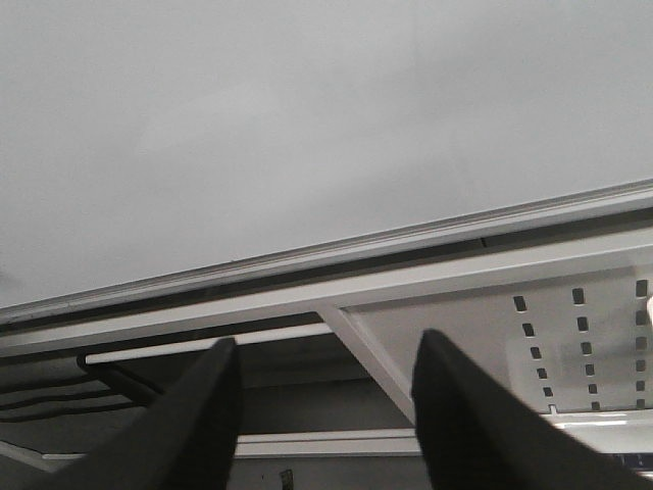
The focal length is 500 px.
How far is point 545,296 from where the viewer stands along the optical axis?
0.374 meters

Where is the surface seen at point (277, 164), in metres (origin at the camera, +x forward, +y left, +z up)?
(0.288, 0.031, 0.040)

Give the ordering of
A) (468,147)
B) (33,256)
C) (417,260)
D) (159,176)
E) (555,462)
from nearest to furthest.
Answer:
(555,462) < (468,147) < (159,176) < (417,260) < (33,256)

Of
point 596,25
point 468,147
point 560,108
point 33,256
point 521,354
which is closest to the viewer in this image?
point 596,25

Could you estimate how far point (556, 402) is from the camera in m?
0.515

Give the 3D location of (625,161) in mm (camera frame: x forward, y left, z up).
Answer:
(266, -156, 38)

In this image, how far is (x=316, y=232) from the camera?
332 millimetres

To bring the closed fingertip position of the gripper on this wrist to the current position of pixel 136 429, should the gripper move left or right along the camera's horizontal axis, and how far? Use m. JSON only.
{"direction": "left", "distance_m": 0.030}

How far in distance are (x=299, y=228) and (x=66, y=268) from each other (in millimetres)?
199

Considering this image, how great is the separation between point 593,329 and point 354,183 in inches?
9.67

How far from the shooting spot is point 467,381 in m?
0.088

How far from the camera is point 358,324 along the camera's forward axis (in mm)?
421

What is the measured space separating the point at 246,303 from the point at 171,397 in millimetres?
329

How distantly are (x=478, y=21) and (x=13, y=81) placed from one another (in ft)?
0.761

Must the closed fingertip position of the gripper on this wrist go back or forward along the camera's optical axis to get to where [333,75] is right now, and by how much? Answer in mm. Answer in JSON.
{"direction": "forward", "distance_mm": 125}

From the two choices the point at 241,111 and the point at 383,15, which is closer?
the point at 383,15

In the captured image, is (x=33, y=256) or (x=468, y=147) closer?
(x=468, y=147)

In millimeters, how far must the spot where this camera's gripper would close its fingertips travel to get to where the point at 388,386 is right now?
405

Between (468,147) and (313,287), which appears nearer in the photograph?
(468,147)

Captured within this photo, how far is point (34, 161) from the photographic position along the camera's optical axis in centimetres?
30.4

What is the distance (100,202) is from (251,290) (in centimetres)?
13.8

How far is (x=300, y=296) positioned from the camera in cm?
39.1

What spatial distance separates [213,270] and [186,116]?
0.139 metres

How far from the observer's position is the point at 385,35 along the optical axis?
0.225 meters

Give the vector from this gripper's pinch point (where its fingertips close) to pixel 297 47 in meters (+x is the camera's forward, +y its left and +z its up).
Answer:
(0.116, 0.016, 0.118)

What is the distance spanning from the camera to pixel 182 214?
330 mm

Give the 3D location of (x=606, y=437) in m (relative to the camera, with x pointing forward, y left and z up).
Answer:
(0.507, -0.278, -0.204)
